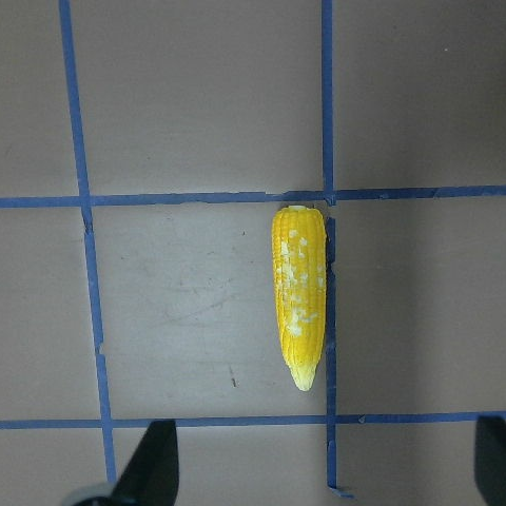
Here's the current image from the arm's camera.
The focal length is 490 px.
Question: In the image from the wrist camera, what shift lines the gripper up on the corn at <298, 232>?
Answer: left 0.2 centimeters, up 4.6 centimeters

Question: What's the forward offset of the corn at <298, 232> from the fingertips along the tool axis?
Answer: approximately 27.6 centimeters

